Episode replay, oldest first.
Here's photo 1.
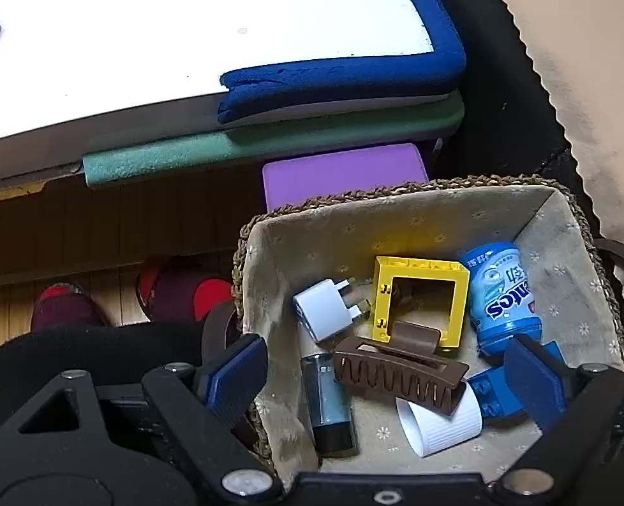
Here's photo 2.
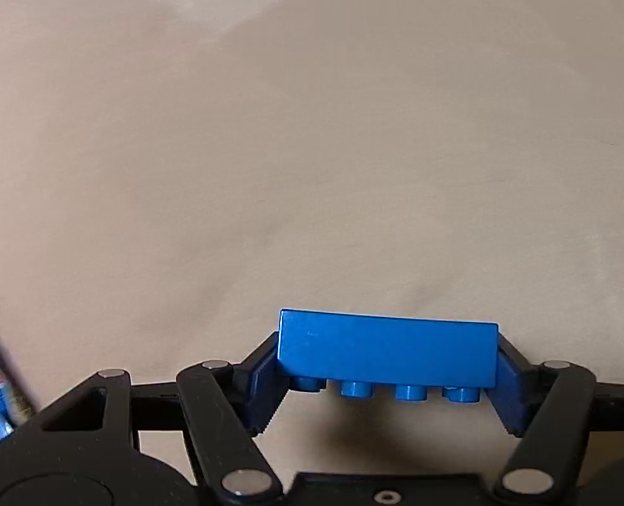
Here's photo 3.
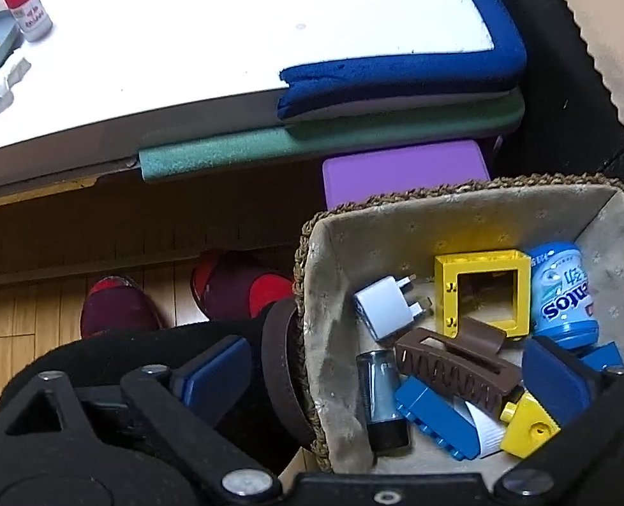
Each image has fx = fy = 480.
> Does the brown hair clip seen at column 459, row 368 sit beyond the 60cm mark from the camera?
no
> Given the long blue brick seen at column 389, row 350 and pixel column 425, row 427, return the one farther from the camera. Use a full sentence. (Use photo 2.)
Of the long blue brick seen at column 389, row 350 and pixel column 425, row 427, the more distant from the viewpoint is pixel column 425, row 427.
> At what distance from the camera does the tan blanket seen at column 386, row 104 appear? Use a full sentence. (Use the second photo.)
The range from the camera to the tan blanket seen at column 386, row 104 is 23.0cm.
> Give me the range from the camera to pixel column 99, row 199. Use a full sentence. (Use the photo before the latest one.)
The range from the camera to pixel column 99, row 199 is 22.7cm.
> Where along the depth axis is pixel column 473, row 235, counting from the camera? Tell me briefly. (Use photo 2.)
Measured from the camera, pixel column 473, row 235 is 19.9cm away.
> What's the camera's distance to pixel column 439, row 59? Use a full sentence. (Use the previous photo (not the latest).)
Looking through the camera, pixel column 439, row 59 is about 24.1cm away.
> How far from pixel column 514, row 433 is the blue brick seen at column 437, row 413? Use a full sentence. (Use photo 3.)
Going straight from the blue brick seen at column 437, row 413 to pixel column 514, row 433 covers 5.2cm.
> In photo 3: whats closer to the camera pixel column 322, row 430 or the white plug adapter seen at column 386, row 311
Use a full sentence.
Between pixel column 322, row 430 and the white plug adapter seen at column 386, row 311, the one more in the foreground is pixel column 322, row 430.
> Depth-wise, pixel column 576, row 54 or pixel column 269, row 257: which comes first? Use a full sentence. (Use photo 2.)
From the camera's viewpoint, the closer of pixel column 576, row 54 and pixel column 269, row 257 is pixel column 269, row 257.
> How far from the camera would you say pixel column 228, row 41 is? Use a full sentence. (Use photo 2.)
The z-distance from the camera to pixel column 228, row 41 is 25.9cm.
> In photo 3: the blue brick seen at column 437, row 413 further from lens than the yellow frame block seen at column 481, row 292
no
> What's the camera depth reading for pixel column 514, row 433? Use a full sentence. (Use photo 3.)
Along the camera's viewing axis, pixel column 514, row 433 is 22.4cm out.
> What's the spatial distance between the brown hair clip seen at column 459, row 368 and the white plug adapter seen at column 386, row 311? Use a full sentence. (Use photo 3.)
The distance from the brown hair clip seen at column 459, row 368 to the white plug adapter seen at column 386, row 311 is 6.4cm.
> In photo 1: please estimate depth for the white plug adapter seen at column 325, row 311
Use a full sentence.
Looking through the camera, the white plug adapter seen at column 325, row 311 is about 30.8cm away.
